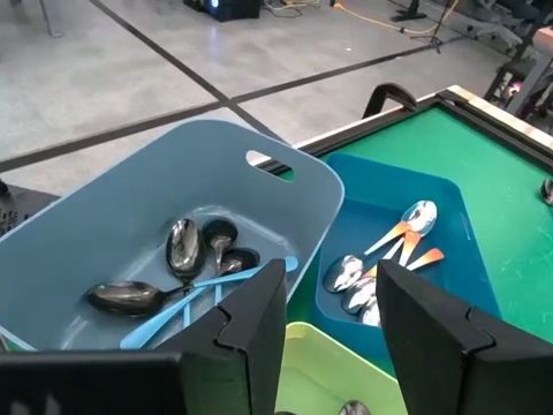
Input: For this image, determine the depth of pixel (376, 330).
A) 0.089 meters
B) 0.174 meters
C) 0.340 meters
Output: C
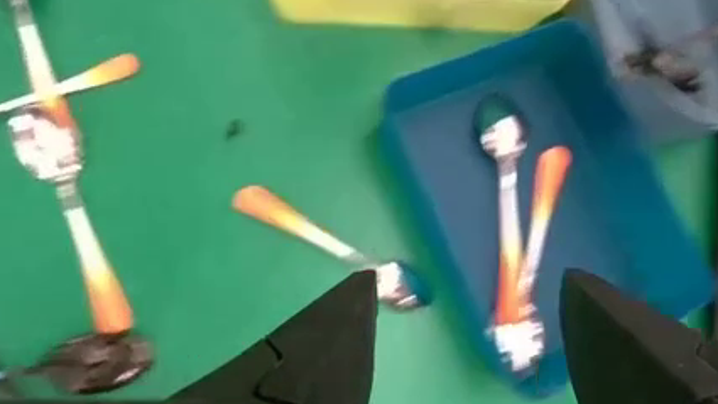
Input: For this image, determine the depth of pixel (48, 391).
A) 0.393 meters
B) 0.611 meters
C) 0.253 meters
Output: A
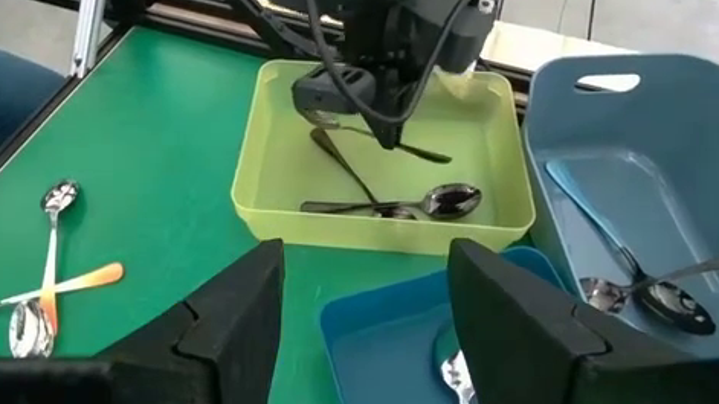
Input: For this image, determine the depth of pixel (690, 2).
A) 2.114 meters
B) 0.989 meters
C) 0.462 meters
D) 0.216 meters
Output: A
